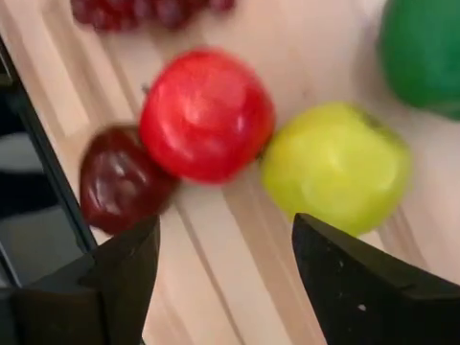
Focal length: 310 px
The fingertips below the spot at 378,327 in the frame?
No.

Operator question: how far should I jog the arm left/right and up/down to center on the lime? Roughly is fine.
Move 10 cm right and 6 cm up.

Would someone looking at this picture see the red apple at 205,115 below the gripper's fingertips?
No.

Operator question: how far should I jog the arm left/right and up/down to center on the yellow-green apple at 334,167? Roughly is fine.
Move 6 cm right and 0 cm up.

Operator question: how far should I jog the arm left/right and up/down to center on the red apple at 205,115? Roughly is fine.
Move 0 cm left and 3 cm up.

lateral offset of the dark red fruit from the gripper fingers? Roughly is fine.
My estimate is 6 cm left.

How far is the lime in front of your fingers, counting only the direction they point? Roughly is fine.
Looks like 5 cm.

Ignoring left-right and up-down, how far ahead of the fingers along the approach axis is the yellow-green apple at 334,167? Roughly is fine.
5 cm ahead.

